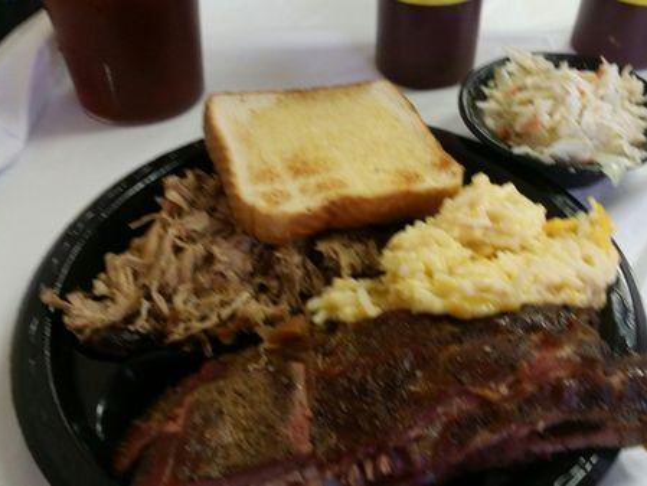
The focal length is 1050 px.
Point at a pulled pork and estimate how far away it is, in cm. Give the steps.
Position in the image: (205, 274)
Opposite edges: (46, 303), (386, 237)
Apparent size = sqrt((386 - 46)**2 + (303 - 237)**2) = 346 px
Real size ~ 14.1 cm
Depth = focal length * real size / apparent size = 1050 * 14.1 / 346 = 42.8 cm
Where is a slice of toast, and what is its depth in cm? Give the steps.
Position in the image: (324, 159)
Opposite edges: (209, 153), (460, 168)
Apparent size = sqrt((460 - 209)**2 + (168 - 153)**2) = 251 px
Real size ~ 11.1 cm
Depth = focal length * real size / apparent size = 1050 * 11.1 / 251 = 46.4 cm
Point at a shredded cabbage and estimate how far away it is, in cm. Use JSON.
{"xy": [569, 113], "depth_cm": 49.4}
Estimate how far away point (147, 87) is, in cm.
50.4
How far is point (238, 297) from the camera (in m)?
0.42
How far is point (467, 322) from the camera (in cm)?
37.6
